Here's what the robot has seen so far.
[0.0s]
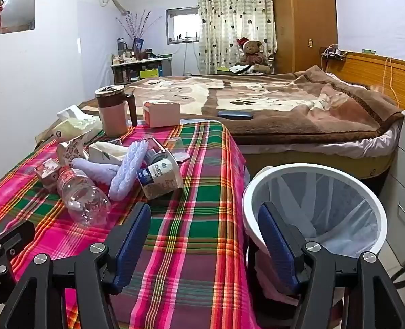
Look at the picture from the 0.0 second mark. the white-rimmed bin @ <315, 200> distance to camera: 376 millimetres
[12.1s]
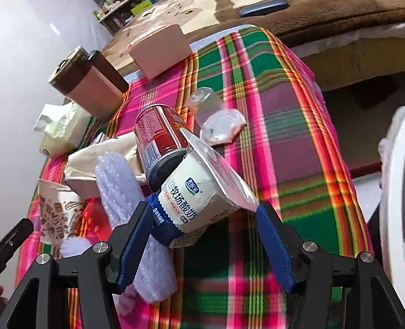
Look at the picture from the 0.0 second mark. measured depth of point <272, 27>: 2139 millimetres
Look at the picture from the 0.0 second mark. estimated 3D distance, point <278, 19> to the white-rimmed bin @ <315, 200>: 2512 millimetres
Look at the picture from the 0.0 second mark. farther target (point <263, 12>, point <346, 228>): Point <263, 12>
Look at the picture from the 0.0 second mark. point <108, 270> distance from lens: 66 millimetres
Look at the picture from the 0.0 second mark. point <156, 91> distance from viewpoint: 1342 millimetres
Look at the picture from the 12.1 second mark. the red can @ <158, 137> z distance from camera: 149 millimetres
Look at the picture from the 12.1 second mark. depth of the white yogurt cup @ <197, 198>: 112 millimetres
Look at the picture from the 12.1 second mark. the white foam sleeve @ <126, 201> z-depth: 138 millimetres
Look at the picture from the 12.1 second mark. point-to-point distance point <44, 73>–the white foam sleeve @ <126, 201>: 1704 millimetres
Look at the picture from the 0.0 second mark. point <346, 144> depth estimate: 665 millimetres
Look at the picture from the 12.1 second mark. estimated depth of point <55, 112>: 360 millimetres
